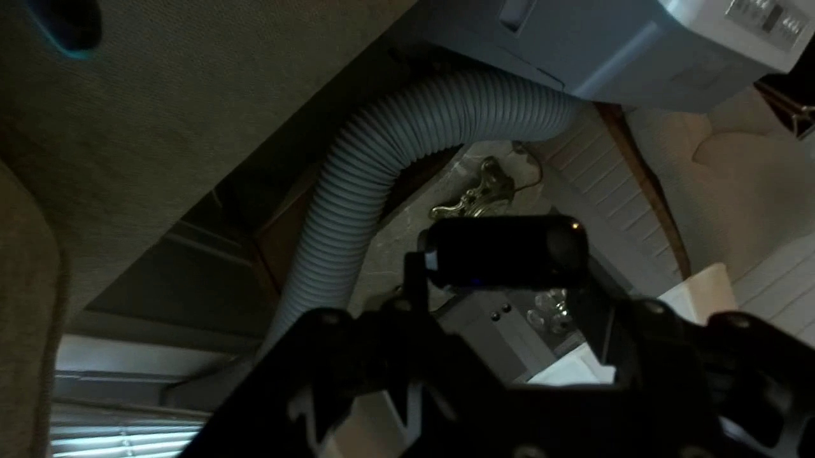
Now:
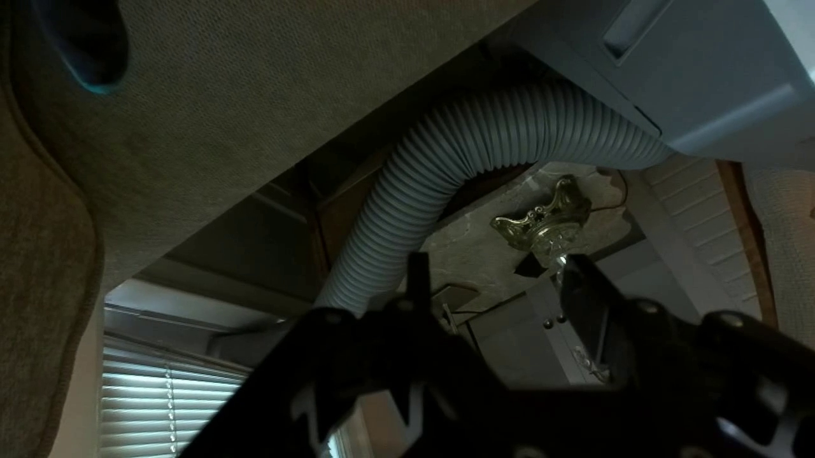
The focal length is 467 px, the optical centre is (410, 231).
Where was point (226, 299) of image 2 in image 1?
[175, 345]
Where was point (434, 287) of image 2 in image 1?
[386, 291]
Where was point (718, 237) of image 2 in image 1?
[624, 205]
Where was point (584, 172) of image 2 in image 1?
[503, 152]
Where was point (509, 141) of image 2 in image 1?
[434, 126]
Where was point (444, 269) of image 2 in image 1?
[392, 270]
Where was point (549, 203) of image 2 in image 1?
[478, 185]
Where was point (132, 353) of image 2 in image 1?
[80, 417]
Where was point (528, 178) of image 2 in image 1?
[456, 164]
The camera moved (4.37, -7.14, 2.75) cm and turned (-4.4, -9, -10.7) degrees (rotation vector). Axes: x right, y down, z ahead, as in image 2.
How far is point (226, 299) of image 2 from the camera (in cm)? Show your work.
In image 1: (175, 345)
Lens distortion: small
Corrected for the turn = (175, 345) rotated by (4.4, 9, 10.7) degrees = (250, 266)
Shift in y = 266 − 299 = -33 px
Pixels from centre = 266 − 231 = 35 px
Depth = (focal length × move down − pixels from centre × move ahead) / shift = (467 × (-7.14) − 35 × 2.75) / (-33) = (-3334.38 − 96.25) / (-33) = -3430.63 / (-33) = 104.0 cm
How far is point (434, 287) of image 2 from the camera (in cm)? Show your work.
In image 1: (386, 291)
Lens distortion: small
Corrected for the turn = (386, 291) rotated by (4.4, 9, 10.7) degrees = (452, 256)
Shift in y = 256 − 287 = -31 px
Pixels from centre = 256 − 231 = 25 px
Depth = (focal length × move down − pixels from centre × move ahead) / shift = (467 × (-7.14) − 25 × 2.75) / (-31) = (-3334.38 − 68.75) / (-31) = -3403.13 / (-31) = 109.8 cm
